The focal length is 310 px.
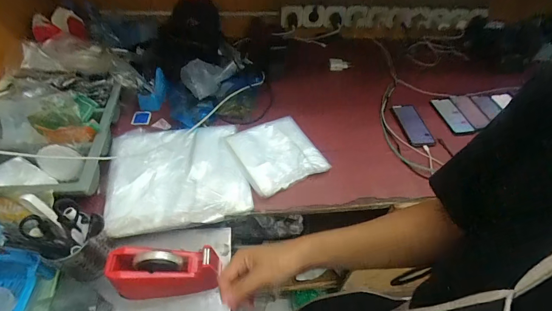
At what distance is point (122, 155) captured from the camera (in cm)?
74.8

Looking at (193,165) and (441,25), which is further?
(441,25)

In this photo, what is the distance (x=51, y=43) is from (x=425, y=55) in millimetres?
1178

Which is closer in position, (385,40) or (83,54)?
(83,54)

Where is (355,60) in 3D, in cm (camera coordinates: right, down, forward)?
(31.4, -37.4, 120.9)

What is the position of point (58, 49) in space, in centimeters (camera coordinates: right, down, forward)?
(-58.3, -28.5, 81.9)

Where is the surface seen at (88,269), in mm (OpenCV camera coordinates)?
(-366, 222, 596)

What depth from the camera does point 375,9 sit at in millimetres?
1016

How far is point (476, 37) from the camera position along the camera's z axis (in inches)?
43.97

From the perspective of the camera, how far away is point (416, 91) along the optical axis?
40.87 inches

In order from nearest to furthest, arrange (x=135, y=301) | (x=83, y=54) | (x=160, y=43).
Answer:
(x=135, y=301) → (x=83, y=54) → (x=160, y=43)

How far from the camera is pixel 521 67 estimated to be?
101.6 centimetres

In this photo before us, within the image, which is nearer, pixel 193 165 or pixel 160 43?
pixel 193 165

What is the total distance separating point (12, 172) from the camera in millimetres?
676

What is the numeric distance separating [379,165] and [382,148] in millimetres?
53

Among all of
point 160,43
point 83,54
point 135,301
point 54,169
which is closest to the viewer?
point 135,301

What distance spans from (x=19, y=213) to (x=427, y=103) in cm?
109.9

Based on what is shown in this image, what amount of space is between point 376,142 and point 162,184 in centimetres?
58.0

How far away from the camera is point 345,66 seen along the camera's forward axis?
1.137 metres

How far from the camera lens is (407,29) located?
1.083 metres

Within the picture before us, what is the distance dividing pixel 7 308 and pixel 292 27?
1214mm

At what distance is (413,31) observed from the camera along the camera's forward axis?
1089 millimetres

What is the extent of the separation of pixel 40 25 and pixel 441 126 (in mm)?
1200
